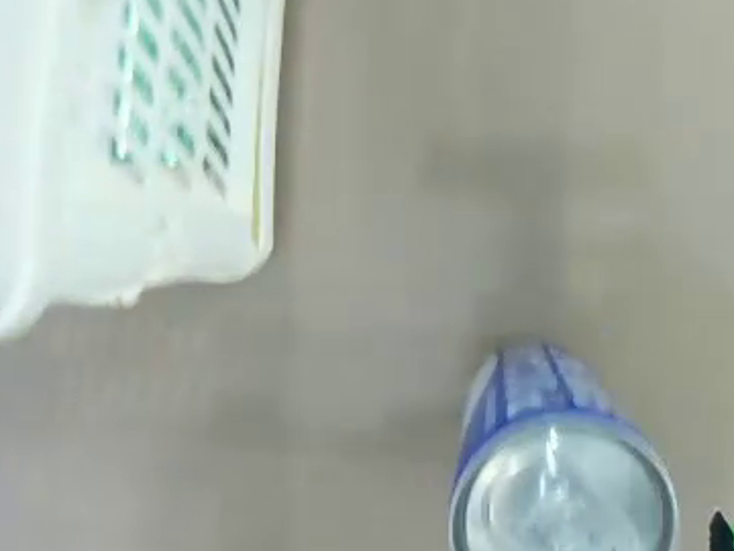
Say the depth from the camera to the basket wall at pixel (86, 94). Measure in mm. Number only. 154
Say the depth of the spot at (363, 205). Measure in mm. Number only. 285
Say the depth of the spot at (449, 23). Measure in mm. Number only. 276
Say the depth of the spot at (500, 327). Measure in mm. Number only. 278
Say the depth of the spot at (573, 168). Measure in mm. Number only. 270
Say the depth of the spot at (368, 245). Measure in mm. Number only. 286
